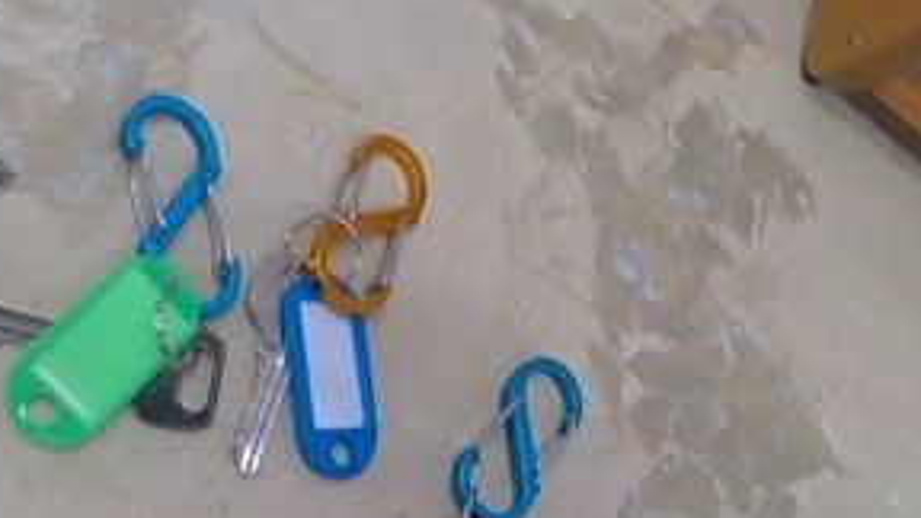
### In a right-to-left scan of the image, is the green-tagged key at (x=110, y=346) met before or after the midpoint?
after

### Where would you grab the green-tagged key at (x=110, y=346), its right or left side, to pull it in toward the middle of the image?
right

